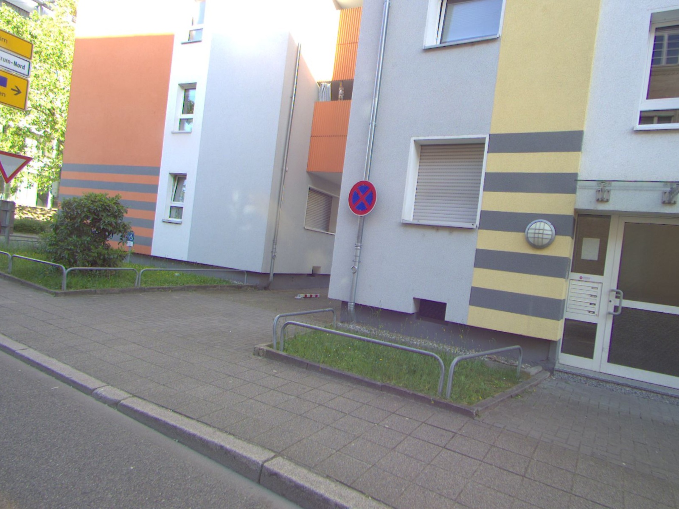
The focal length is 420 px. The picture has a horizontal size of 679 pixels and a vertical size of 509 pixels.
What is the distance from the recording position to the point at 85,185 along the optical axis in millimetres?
16056

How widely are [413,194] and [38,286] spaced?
25.0 ft

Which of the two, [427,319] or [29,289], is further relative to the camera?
[29,289]

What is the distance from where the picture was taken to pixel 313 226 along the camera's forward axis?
14.7 meters

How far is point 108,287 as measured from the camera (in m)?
9.08

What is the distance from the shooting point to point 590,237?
575cm

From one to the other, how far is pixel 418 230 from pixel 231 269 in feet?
24.6

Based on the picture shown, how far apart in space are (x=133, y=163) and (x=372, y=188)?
11.0 metres

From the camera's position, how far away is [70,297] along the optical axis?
326 inches

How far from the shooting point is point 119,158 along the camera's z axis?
598 inches

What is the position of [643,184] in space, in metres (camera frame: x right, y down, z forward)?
(3.66, -0.81, 4.83)

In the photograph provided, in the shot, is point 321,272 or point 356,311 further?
point 321,272

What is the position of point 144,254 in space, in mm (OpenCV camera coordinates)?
(-6447, 21, 14396)

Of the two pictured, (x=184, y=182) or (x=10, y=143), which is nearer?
(x=184, y=182)

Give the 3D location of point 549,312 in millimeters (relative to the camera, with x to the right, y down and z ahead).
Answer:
(2881, 760, 5541)

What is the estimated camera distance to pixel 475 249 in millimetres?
6207

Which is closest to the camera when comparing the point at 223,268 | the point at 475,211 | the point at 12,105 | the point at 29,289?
the point at 475,211

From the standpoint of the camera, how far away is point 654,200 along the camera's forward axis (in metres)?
5.05

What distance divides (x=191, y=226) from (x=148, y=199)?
7.21 feet

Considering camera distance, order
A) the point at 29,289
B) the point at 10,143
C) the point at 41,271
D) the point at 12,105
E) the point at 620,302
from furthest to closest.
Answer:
the point at 10,143, the point at 12,105, the point at 41,271, the point at 29,289, the point at 620,302

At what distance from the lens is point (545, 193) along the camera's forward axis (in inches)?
223

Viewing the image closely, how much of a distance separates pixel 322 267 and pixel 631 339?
10524 millimetres

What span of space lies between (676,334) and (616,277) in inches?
37.8
